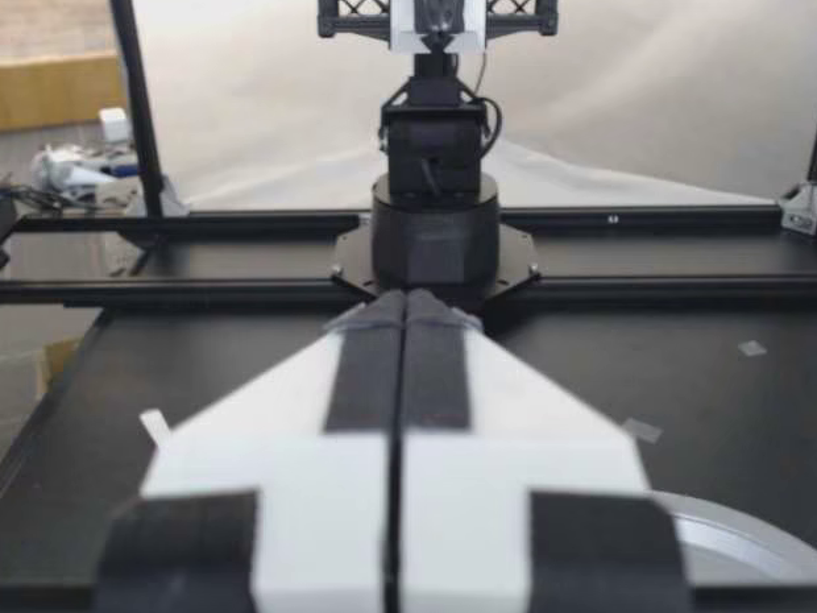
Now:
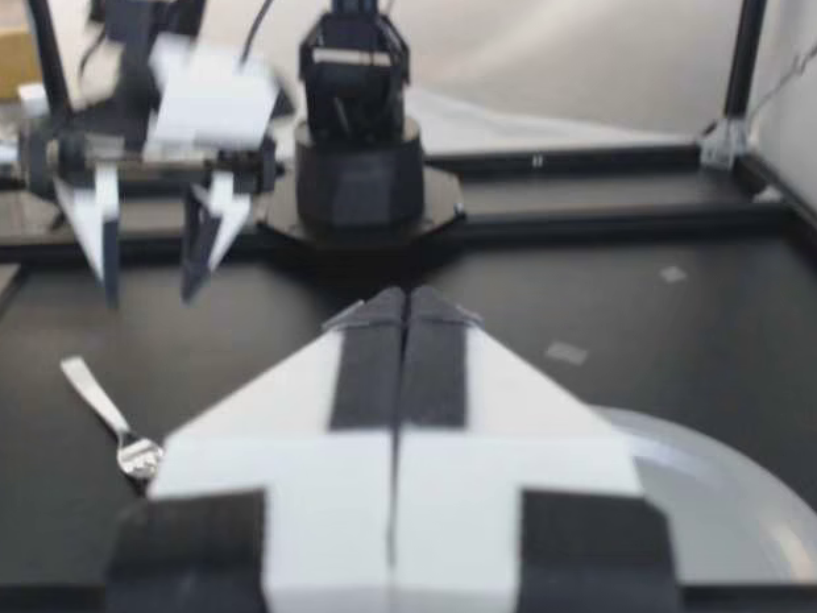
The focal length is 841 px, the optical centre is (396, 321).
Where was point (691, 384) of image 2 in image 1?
[768, 470]
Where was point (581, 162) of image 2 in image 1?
[659, 223]
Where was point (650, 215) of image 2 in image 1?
[729, 284]
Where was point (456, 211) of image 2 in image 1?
[530, 272]
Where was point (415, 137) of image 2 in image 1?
[492, 197]
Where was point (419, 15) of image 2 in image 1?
[500, 68]
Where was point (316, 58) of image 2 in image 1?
[398, 121]
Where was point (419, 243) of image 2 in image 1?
[492, 303]
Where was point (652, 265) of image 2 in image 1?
[731, 337]
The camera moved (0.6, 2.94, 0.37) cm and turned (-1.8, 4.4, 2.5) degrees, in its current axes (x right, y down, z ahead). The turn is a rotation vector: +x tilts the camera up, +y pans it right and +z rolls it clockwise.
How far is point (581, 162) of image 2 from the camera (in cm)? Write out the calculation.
Match in image 1: (659, 223)
Lens distortion: small
With the camera's turn undone = (659, 223) rotated by (1.8, -4.4, -2.5) degrees = (586, 189)
Parallax in y = 189 − 162 = 27 px
Pixels from centre = 189 − 321 = -132 px
Depth = (focal length × move down − pixels from centre × move ahead) / parallax = (841 × 2.94 − (-132) × 0.37) / 27 = (2472.54 − (-48.84)) / 27 = 2521.38 / 27 = 93.4 cm
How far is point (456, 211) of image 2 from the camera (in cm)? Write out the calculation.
Match in image 1: (530, 272)
Lens distortion: small
With the camera's turn undone = (530, 272) rotated by (1.8, -4.4, -2.5) degrees = (462, 242)
Parallax in y = 242 − 211 = 31 px
Pixels from centre = 242 − 321 = -79 px
Depth = (focal length × move down − pixels from centre × move ahead) / parallax = (841 × 2.94 − (-79) × 0.37) / 31 = (2472.54 − (-29.23)) / 31 = 2501.77 / 31 = 80.7 cm
